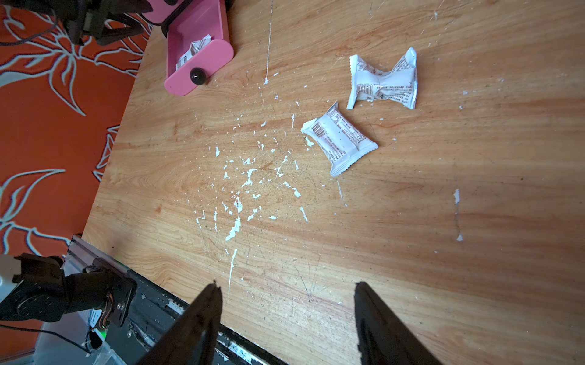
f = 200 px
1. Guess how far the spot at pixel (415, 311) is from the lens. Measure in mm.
174 mm.
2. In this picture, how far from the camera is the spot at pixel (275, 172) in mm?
282 mm.
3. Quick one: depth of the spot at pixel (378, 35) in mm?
254 mm.
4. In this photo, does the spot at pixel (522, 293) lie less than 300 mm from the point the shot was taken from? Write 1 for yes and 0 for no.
1
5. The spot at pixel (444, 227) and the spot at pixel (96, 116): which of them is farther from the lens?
The spot at pixel (96, 116).
